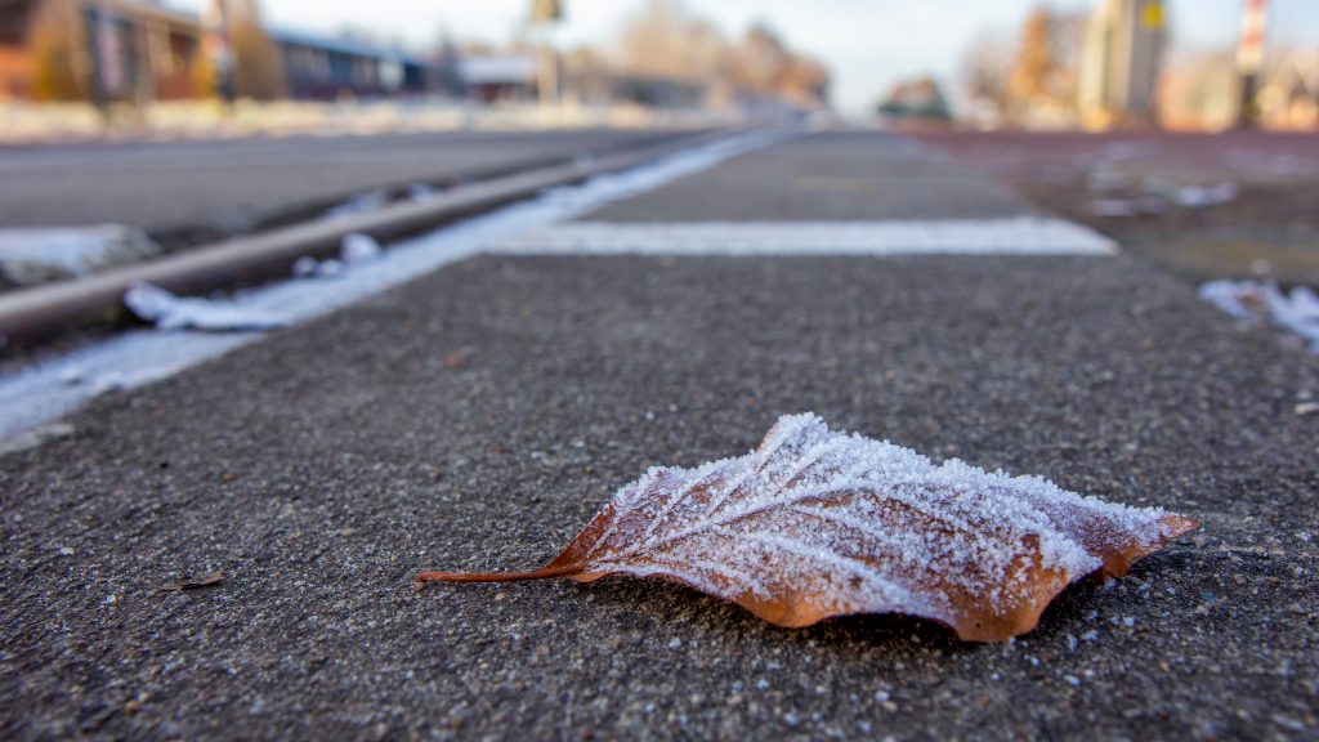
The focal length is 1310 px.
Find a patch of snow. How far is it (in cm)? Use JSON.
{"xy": [197, 312], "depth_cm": 45.1}
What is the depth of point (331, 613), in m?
0.269
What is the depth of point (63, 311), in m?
0.433
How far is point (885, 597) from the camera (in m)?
0.254
